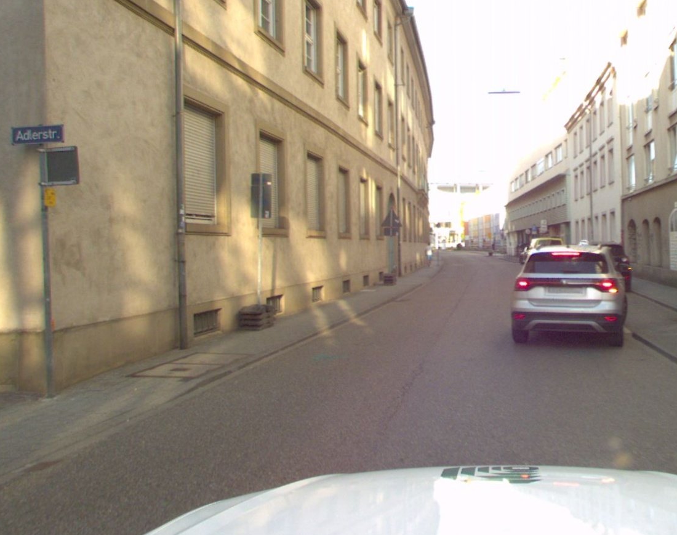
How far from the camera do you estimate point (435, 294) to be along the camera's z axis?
59.5 feet

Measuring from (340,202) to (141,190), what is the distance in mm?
10573

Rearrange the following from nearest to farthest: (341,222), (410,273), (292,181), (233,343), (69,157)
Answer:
(69,157) < (233,343) < (292,181) < (341,222) < (410,273)

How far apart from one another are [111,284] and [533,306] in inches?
227

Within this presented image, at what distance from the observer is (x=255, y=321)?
12.2 metres

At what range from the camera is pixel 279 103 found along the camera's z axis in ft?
47.0

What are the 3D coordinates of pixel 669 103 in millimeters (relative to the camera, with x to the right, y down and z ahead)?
(10745, -5277, 17386)

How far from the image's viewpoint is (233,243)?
12136mm

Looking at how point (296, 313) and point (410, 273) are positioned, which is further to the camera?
point (410, 273)

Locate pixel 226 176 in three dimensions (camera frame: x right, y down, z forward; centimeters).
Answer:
(-189, -165, 1166)

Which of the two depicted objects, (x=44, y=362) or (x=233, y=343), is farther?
(x=233, y=343)

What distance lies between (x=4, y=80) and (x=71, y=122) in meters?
0.81

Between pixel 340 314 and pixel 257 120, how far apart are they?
441cm

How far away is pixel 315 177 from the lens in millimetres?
17253

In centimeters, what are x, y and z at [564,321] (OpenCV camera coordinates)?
(333, 80, 833)

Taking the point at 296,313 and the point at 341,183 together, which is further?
the point at 341,183

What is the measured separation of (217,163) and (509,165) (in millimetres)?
64843

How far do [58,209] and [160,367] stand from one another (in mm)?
2230

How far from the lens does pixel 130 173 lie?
920 centimetres

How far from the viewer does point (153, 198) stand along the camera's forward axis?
9.75 meters

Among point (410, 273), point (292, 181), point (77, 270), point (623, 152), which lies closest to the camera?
point (77, 270)

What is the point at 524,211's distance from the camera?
60326 mm

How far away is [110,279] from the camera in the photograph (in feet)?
29.0
